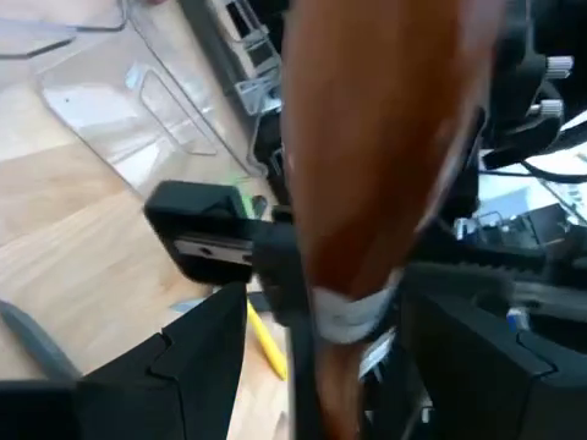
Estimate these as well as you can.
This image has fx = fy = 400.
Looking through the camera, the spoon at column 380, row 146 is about 2.4 inches away.
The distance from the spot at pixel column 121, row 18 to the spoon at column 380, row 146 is 9.1 inches.
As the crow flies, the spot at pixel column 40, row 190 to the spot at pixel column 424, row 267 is 10.0 inches.
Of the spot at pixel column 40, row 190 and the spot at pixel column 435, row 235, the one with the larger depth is the spot at pixel column 40, row 190.
